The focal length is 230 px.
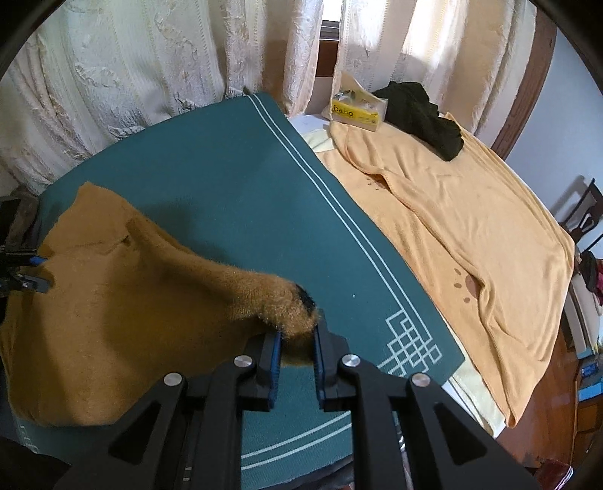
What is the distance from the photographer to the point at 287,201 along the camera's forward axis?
0.989 ft

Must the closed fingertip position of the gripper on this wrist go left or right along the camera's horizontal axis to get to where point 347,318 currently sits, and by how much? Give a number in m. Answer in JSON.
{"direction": "right", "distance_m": 0.050}

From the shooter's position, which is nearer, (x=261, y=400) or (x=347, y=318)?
(x=261, y=400)

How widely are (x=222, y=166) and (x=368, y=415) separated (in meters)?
0.36

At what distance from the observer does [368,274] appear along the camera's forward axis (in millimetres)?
253

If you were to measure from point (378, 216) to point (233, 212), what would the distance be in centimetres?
22.8

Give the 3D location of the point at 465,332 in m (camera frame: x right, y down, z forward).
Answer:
(0.249, 0.118, 0.262)

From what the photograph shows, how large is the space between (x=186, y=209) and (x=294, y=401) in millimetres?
270

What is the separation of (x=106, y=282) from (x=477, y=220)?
61.0 cm

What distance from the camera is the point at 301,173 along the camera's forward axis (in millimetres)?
329

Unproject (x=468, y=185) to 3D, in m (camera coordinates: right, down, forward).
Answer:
(0.410, -0.163, 0.425)

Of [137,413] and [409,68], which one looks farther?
[409,68]

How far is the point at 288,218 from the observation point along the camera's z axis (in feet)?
0.94

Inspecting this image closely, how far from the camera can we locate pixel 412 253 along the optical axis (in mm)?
326

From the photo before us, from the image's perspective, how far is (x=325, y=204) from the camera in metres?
0.30

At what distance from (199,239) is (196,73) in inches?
14.59

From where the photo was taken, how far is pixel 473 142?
1.816 feet

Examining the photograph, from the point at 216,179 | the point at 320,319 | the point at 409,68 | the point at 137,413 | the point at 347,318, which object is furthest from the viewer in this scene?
the point at 409,68

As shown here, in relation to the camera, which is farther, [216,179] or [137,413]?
[216,179]

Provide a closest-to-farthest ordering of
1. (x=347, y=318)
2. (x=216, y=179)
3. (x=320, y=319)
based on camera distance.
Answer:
(x=320, y=319) < (x=347, y=318) < (x=216, y=179)

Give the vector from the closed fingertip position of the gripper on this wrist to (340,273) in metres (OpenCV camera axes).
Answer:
(0.047, -0.014, 0.124)

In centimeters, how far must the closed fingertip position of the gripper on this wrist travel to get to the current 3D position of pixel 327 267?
13.3

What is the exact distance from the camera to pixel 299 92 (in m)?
0.42

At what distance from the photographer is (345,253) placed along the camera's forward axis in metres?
0.27

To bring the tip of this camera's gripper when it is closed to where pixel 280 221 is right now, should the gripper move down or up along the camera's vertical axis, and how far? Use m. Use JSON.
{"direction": "up", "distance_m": 0.075}

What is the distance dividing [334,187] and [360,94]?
1.146ft

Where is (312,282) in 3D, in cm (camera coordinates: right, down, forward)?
(1.6, 3.1, 24.6)
